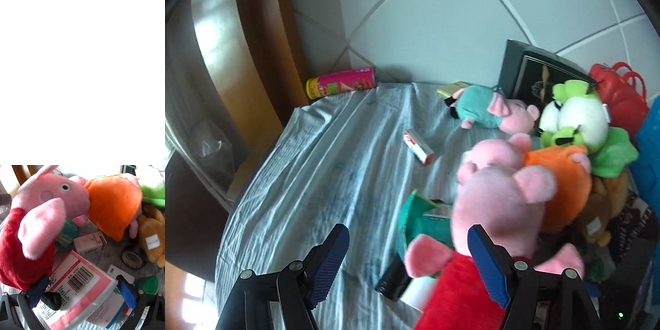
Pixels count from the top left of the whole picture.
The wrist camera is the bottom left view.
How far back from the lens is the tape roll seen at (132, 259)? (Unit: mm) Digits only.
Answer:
152
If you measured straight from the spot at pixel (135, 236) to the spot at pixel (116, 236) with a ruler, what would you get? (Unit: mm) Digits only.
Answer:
40
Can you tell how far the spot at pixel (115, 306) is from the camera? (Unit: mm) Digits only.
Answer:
121
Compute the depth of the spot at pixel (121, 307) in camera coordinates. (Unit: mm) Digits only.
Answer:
118
